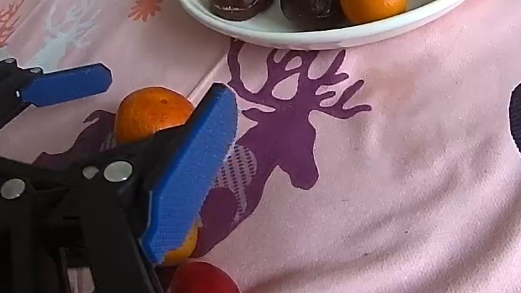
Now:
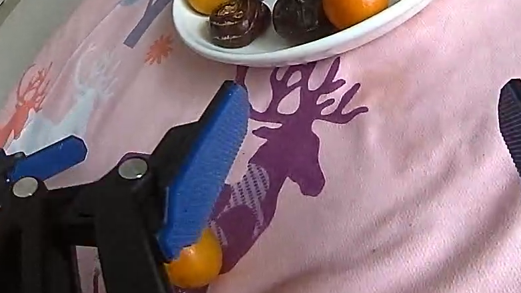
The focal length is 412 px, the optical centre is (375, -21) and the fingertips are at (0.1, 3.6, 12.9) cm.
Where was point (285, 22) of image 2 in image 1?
[295, 4]
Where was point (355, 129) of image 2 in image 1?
[355, 126]
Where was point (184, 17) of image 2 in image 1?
out of view
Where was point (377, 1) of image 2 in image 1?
[398, 1]
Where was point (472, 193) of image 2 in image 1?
[471, 208]
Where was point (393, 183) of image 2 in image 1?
[391, 187]
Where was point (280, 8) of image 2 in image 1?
out of view
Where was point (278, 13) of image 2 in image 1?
out of view
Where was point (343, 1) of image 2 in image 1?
out of view
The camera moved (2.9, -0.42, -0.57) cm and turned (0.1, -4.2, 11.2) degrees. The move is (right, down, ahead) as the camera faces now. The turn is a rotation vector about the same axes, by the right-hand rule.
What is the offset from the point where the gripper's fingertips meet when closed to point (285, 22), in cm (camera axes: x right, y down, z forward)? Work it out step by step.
Match in image 1: (295, 4)
Lens distortion: small
Without the rotation = (295, 4) rotated by (-0.1, 4.2, -11.2) degrees = (332, 16)
Shift in x = 332 - 285 = 47 px
Pixels from centre = 332 - 375 = -43 px
Depth = (focal length · move right - pixels from centre · move ahead) / shift = (412 · 2.9 - (-43) · (-0.57)) / 47 = (1194.8 - 24.51) / 47 = 1170.29 / 47 = 24.9 cm
Right of the camera ≈ -5.6 cm
Down from the camera ≈ 2.6 cm
Offset = (right, down, depth) - fingertips = (-5.6, 2.6, 24.9) - (0.1, 3.6, 12.9) = (-5.7, -1.0, 12.0) cm
Between the fingers? no
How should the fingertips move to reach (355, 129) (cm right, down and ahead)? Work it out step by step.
Match in image 1: (355, 126)
Lens distortion: small
Without the rotation = (355, 126) rotated by (-0.1, 4.2, -11.2) degrees = (414, 125)
Shift in x = 414 - 355 = 59 px
Pixels from centre = 414 - 375 = 39 px
Depth = (focal length · move right - pixels from centre · move ahead) / shift = (412 · 2.9 - 39 · (-0.57)) / 59 = (1194.8 - (-22.23)) / 59 = 1217.03 / 59 = 20.6 cm
Right of the camera ≈ -1.0 cm
Down from the camera ≈ 7.8 cm
Offset = (right, down, depth) - fingertips = (-1.0, 7.8, 20.6) - (0.1, 3.6, 12.9) = (-1.1, 4.2, 7.7) cm
Between the fingers? no
